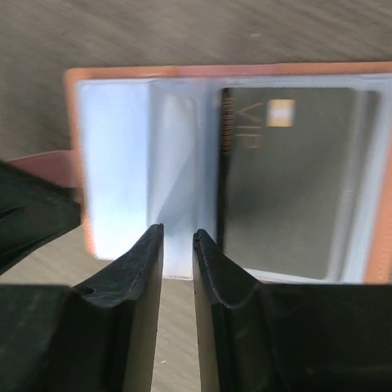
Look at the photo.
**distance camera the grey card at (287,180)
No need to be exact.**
140 mm

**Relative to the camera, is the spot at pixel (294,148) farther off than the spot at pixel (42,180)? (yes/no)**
No

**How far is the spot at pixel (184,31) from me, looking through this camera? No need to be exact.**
142 mm

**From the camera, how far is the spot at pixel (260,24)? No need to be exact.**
134 mm

